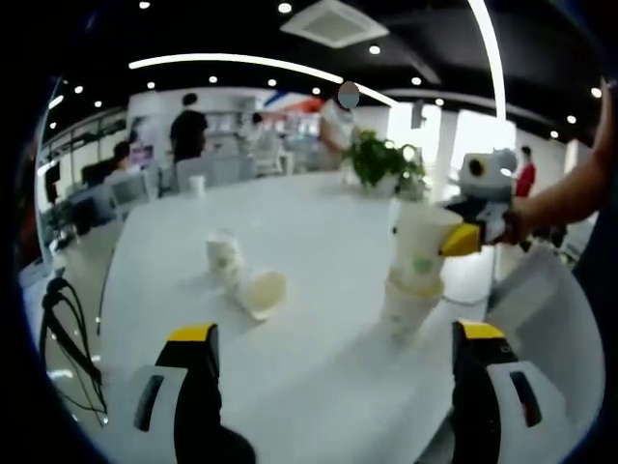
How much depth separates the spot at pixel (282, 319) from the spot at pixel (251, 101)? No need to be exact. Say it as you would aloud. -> Three hundred seventy-seven centimetres
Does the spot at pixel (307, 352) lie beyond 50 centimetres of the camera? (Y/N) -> N
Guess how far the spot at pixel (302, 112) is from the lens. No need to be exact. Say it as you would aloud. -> Four hundred ninety-eight centimetres
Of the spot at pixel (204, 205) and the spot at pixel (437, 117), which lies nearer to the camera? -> The spot at pixel (204, 205)
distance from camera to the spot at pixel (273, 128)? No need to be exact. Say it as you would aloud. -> Four hundred sixty-two centimetres
